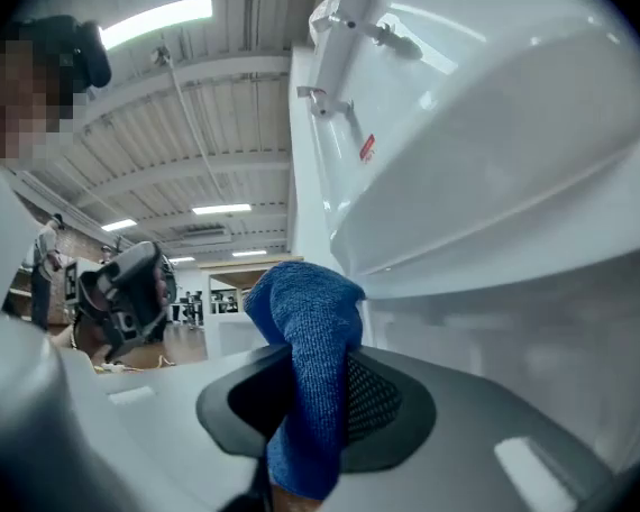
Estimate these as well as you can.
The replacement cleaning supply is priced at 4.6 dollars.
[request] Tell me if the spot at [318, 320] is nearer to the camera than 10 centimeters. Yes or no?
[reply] Yes
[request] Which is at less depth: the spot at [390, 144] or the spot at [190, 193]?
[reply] The spot at [390, 144]
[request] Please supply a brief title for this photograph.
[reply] Gripper Holding a Blue Cloth
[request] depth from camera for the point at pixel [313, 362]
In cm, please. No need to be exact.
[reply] 8 centimeters
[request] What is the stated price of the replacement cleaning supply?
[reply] 4.6 dollars
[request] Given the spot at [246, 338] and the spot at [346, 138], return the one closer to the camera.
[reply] The spot at [346, 138]
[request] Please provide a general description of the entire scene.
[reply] A dark gripper holds a bunched blue cloth close to glossy white curved surfaces, one of which has silver fittings and a small red label. In the background is a large indoor space with a white ribbed ceiling and bright light fixtures. A person stands in the distance at the left, and a blurred face is partly visible at the upper left.
